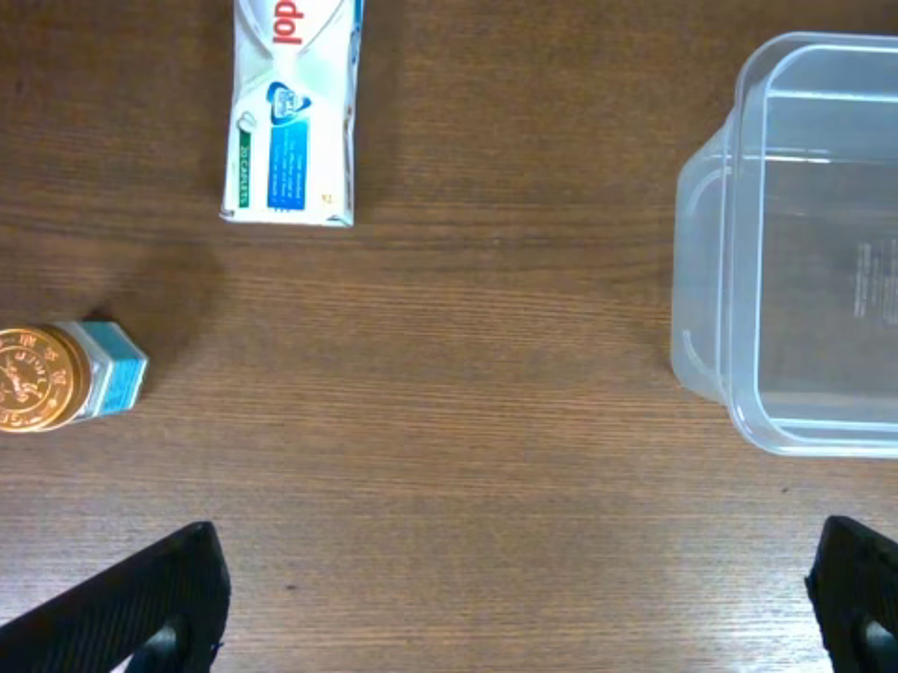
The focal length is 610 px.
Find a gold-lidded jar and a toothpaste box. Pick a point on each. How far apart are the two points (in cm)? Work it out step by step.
Gold-lidded jar: pixel (27, 374), depth ≈ 21.4 cm
Toothpaste box: pixel (289, 176), depth ≈ 24.0 cm
Difference in the image plane ≈ 11.4 cm
Depth difference = 24.0 − 21.4 = 2.6 cm
Total distance = √(difference in the image plane² + depth difference²) = √(11.4² + 2.6²) = 11.7 cm
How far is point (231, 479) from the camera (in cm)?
27.2
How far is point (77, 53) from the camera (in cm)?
26.7
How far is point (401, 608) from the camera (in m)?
0.278
